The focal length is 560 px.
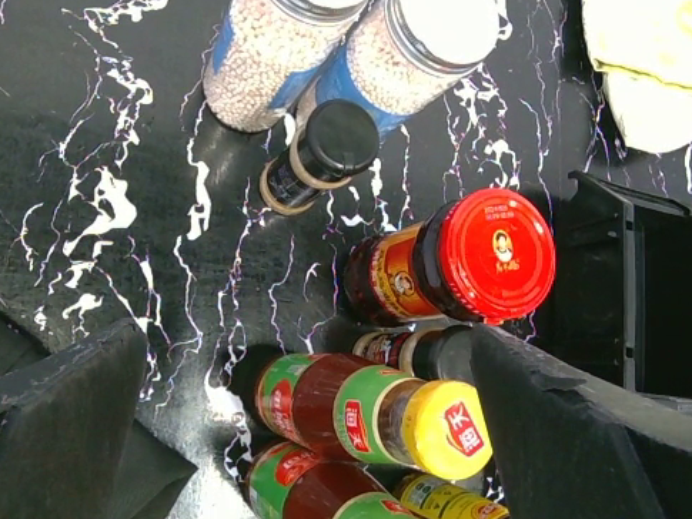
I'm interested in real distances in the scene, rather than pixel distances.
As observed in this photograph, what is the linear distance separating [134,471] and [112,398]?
7.76 inches

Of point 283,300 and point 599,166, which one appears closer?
point 283,300

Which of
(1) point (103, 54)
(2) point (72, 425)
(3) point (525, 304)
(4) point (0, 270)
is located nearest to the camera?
(2) point (72, 425)

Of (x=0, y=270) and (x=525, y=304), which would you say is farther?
(x=0, y=270)

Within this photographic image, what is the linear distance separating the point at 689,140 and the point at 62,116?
52.9 centimetres

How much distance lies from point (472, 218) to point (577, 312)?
206mm

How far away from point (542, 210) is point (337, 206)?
7.34 inches

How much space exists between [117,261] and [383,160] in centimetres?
20.1

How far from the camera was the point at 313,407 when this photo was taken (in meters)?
0.26

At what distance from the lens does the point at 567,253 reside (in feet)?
1.50

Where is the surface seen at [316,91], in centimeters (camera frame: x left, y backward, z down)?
(1.9, -35.4, -10.7)

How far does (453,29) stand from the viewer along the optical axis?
0.27 m

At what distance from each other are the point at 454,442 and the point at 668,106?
1.526 feet

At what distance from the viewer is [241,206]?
0.37 meters

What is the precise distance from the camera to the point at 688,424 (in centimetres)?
8.5

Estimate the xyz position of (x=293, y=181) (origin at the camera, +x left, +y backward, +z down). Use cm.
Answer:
(3.1, -32.3, -4.5)

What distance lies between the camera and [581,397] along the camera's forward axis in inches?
3.74

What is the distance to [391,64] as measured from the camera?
281 millimetres

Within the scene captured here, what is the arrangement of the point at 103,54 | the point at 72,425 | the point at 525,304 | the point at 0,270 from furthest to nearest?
1. the point at 103,54
2. the point at 0,270
3. the point at 525,304
4. the point at 72,425

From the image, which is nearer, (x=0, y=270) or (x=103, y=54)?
(x=0, y=270)

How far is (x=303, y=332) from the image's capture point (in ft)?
1.22

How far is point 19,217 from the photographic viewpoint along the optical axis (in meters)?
0.31

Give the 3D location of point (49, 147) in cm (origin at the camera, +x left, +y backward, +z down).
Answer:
(17.9, -32.5, -6.7)
